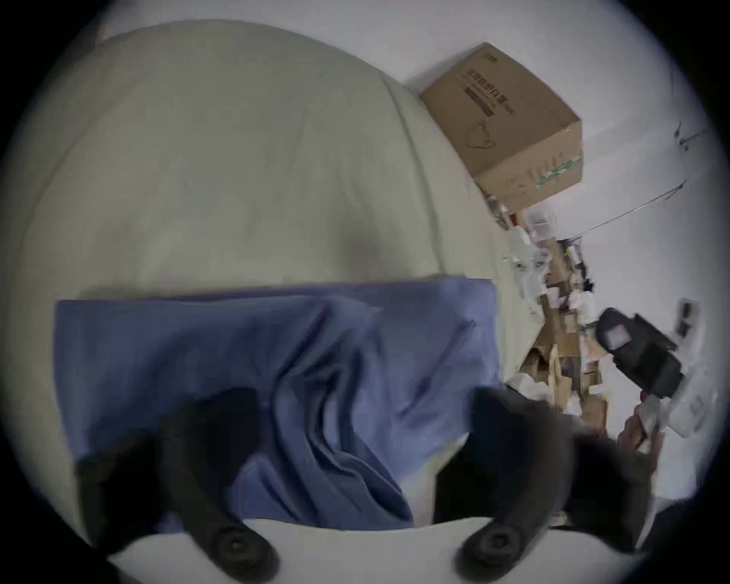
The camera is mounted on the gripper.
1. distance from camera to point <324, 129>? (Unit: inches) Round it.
8 in.
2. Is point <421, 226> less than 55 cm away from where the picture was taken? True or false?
True.
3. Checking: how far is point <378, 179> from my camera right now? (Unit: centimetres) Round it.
25 cm.
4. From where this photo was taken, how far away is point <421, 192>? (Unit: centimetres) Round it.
32 cm.
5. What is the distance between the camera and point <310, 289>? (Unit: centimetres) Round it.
15 cm.
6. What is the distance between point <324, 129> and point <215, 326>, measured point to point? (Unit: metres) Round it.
0.24 m.
